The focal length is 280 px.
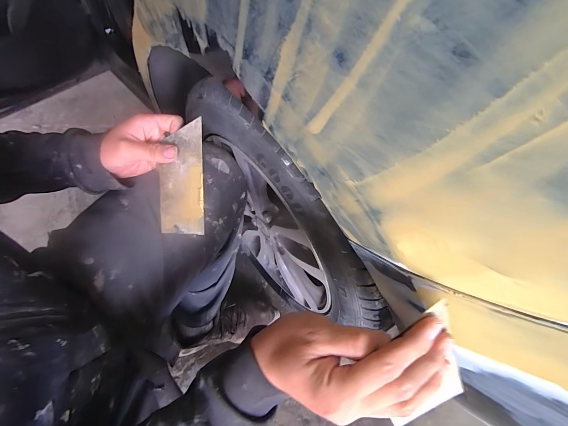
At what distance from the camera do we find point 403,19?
0.137 meters

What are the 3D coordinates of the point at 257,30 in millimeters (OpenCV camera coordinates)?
(-20, -135, 205)

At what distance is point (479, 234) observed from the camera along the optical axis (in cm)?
16.6

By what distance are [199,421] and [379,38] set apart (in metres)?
0.317

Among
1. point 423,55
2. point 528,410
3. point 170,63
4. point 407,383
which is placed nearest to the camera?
point 423,55

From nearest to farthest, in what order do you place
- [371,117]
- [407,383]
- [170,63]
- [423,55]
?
[423,55] → [371,117] → [407,383] → [170,63]

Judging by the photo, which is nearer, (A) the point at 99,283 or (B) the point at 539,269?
(B) the point at 539,269

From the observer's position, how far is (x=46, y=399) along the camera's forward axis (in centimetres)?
23.0

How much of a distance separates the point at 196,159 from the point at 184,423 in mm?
276

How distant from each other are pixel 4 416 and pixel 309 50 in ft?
1.003

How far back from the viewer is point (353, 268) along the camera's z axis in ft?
1.181

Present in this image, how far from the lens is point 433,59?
0.447ft

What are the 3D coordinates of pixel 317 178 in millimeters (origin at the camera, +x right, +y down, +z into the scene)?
(29, -30, 243)

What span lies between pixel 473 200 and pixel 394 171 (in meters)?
0.047

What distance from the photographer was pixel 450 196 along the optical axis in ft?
0.544

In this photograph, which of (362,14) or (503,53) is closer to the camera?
(503,53)

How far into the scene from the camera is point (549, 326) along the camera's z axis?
174 mm

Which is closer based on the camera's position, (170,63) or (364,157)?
(364,157)

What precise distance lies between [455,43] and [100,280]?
19.18 inches

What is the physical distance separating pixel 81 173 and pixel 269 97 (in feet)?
0.973

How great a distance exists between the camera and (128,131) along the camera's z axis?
1.153 feet

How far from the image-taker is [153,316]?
44.3 cm

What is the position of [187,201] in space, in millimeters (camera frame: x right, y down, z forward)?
(-127, -15, 362)
